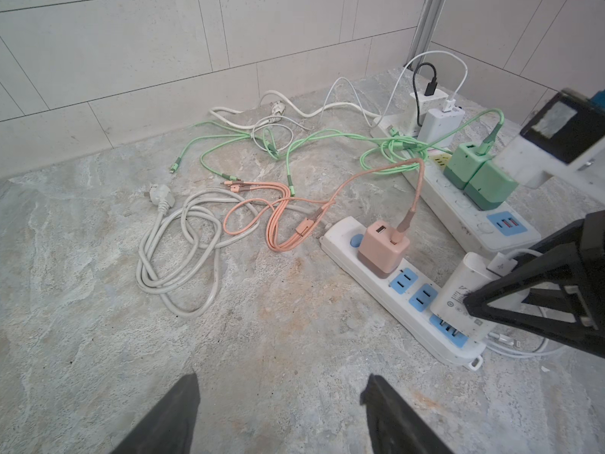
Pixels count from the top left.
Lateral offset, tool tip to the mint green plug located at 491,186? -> Right by 0.263 meters
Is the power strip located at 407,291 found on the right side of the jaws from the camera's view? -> Yes
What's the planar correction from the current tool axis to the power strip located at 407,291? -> Right by 0.133 meters and down by 0.082 meters
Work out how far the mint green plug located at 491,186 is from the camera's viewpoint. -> 0.320 meters
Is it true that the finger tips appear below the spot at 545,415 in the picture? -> No
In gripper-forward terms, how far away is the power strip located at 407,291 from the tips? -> 0.153 meters
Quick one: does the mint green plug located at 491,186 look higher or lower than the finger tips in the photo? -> Higher
